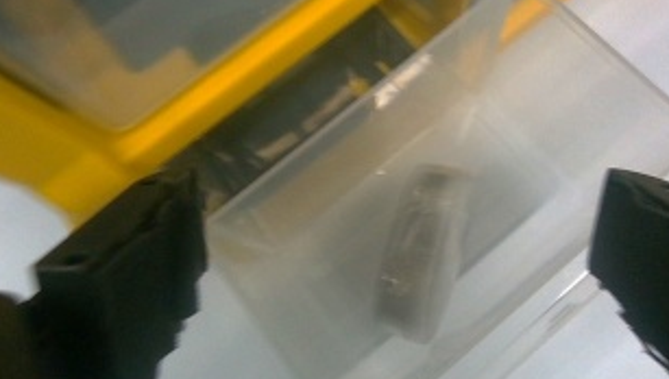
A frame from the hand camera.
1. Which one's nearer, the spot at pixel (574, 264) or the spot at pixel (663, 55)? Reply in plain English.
The spot at pixel (574, 264) is closest.
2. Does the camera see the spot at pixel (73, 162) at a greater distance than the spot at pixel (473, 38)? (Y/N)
N
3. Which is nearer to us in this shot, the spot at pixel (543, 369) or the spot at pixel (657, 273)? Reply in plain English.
The spot at pixel (657, 273) is closer.
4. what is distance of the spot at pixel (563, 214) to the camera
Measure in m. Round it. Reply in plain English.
Close to 0.21m.
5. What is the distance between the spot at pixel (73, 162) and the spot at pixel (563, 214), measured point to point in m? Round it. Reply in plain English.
Looks like 0.20m.
